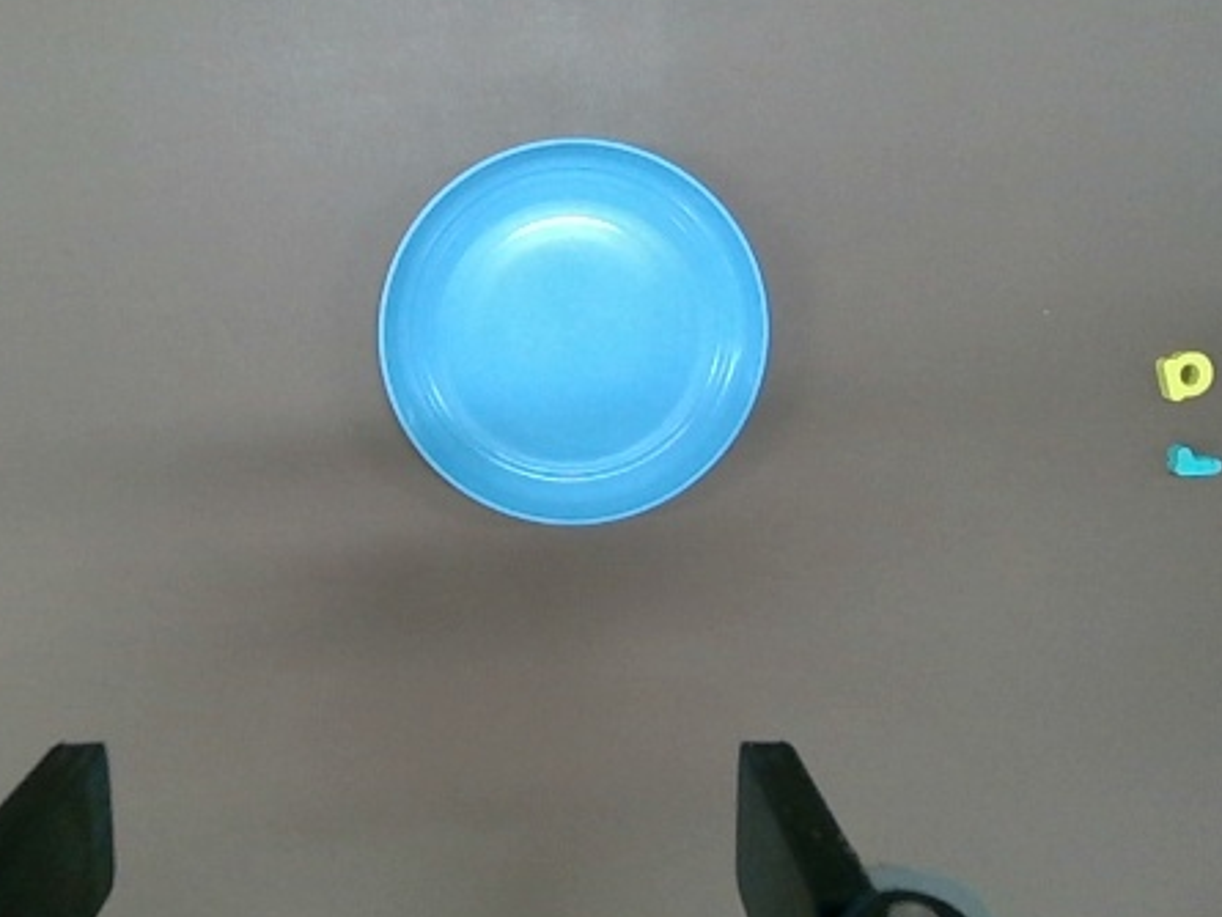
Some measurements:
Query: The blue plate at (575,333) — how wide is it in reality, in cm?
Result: roughly 19.9 cm
